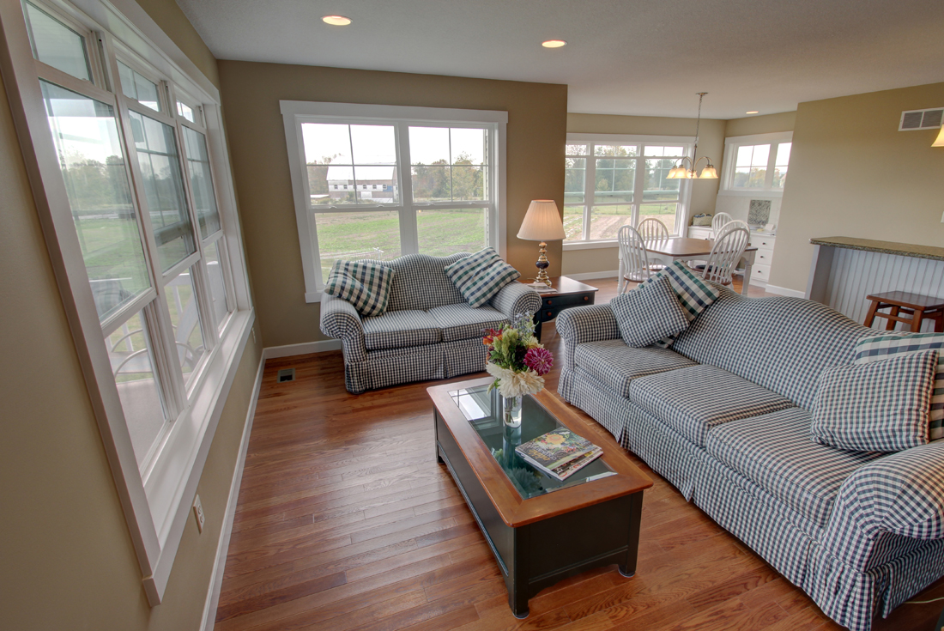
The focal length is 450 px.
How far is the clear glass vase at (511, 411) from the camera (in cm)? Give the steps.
Edge pixels: (513, 396), (514, 427)
Physical span ≈ 14.7 cm
Span in the image = √((514 − 513)² + (427 − 396)²) = 31 px
Depth = focal length × physical span ÷ span in the image = 450 × 14.7 ÷ 31 = 213.4 cm
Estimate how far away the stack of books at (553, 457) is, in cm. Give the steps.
Edge pixels: (515, 449), (602, 452)
Physical span ≈ 35.7 cm
Span in the image = √((602 − 515)² + (452 − 449)²) = 87 px
Depth = focal length × physical span ÷ span in the image = 450 × 35.7 ÷ 87 = 184.7 cm
